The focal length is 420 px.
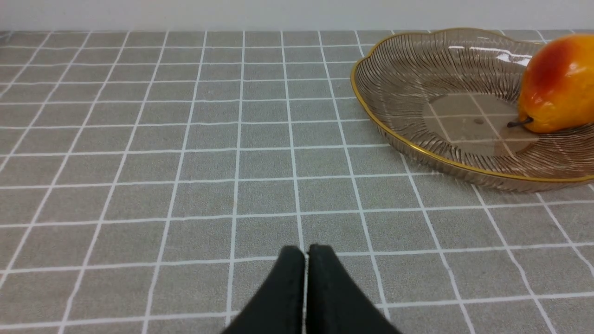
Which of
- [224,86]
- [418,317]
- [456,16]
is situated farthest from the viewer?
[456,16]

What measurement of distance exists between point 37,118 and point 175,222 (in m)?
0.195

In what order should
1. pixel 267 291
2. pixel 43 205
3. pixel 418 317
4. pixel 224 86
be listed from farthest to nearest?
pixel 224 86
pixel 43 205
pixel 418 317
pixel 267 291

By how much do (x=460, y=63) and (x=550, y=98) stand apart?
0.118 metres

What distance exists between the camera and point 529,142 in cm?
38.4

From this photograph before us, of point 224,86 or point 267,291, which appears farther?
point 224,86

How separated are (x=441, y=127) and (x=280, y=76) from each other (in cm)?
17.7

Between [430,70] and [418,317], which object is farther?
[430,70]

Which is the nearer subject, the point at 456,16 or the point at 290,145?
the point at 290,145

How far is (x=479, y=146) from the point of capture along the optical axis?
14.85 inches

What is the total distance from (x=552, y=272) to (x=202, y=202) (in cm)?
24.8

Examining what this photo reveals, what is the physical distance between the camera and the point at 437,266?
280 millimetres

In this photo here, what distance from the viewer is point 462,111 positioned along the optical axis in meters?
0.418

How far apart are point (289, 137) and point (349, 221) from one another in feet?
0.356

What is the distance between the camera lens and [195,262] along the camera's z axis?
0.276m

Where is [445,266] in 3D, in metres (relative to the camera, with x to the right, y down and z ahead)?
(0.098, 0.063, 0.280)

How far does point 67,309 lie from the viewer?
0.249 metres

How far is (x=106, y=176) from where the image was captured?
1.092ft

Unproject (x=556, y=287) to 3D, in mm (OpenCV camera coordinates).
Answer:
(166, 75, 272)

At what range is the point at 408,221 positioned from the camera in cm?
30.9

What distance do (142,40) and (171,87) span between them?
12.0 centimetres

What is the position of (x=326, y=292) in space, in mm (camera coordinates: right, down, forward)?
(6, 25, 88)

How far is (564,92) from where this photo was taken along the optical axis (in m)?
0.357
